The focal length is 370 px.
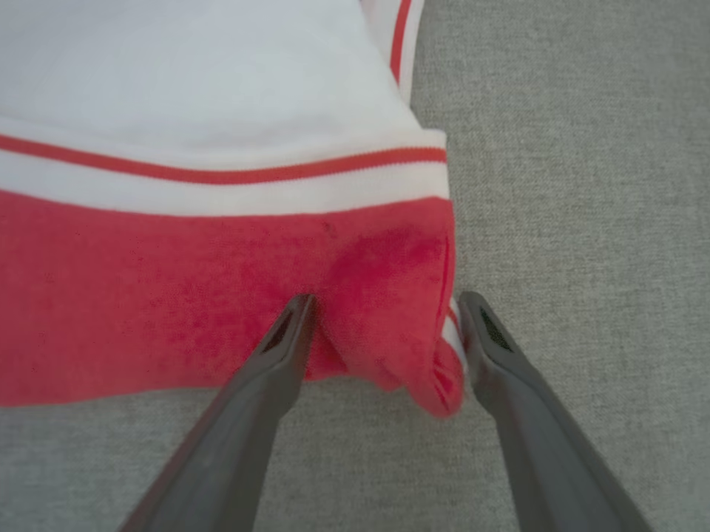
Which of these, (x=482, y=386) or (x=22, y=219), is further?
(x=22, y=219)

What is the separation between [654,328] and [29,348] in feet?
0.602

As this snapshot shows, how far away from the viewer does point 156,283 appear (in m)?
0.108

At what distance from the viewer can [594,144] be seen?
0.115m

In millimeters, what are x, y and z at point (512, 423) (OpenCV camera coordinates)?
(32, 32, 68)

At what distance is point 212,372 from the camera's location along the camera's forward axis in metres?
0.104

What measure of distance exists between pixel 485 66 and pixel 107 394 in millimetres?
154

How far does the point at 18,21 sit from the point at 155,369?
0.118 m

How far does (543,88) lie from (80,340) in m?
0.162

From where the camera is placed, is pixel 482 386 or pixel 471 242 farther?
pixel 471 242

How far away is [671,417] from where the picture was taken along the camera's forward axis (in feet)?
0.318

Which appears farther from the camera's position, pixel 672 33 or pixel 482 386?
pixel 672 33

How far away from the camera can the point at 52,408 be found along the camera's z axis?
0.343 feet

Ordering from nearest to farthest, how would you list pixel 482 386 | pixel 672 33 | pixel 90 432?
pixel 482 386 < pixel 90 432 < pixel 672 33

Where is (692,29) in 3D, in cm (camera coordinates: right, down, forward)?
(13.1, -9.4, 12.8)

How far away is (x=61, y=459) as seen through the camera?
10.2 cm

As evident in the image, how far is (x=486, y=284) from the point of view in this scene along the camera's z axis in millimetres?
106

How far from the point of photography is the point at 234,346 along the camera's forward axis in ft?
0.343

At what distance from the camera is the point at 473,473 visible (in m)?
0.097

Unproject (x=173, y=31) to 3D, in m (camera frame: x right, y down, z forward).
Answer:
(-0.055, -0.072, 0.122)

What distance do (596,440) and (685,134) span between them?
111 mm

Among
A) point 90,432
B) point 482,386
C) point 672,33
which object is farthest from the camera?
point 672,33

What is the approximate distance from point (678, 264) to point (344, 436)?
12.0 centimetres
